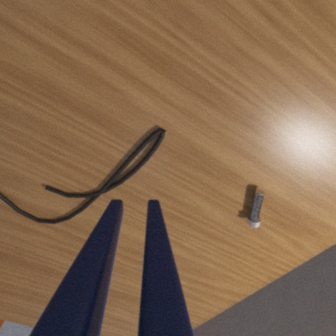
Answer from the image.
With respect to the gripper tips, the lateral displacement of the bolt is 12.4 centimeters right.
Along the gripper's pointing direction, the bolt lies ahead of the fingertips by 10.8 centimeters.
